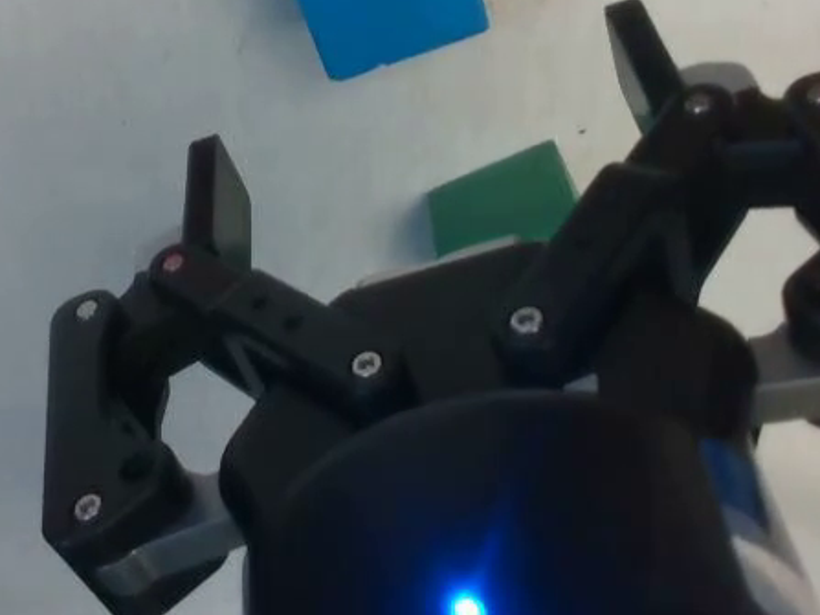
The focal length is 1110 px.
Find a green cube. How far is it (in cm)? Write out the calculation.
Position in the image: (521, 195)
Edges: (433, 236), (571, 180)
Size in pixels = √((571 − 433)² + (236 − 180)²) = 149 px
Actual size ≈ 5.1 cm
Distance = focal length × actual size ÷ size in pixels = 1110 × 5.1 ÷ 149 = 38.0 cm
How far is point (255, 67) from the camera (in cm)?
38.6
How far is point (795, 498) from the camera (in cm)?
51.4
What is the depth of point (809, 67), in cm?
38.5
